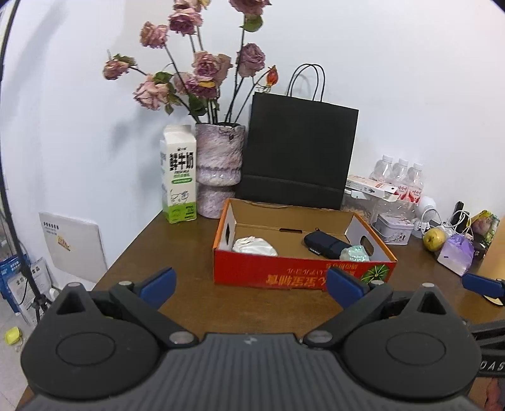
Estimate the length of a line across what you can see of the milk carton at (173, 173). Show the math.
True span ≈ 7.9 cm
Endpoints: (161, 174), (195, 173)
Span in pixels = √((195 − 161)² + (174 − 173)²) = 34 px
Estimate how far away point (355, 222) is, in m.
0.552
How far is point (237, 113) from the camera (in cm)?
61.2
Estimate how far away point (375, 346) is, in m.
0.050
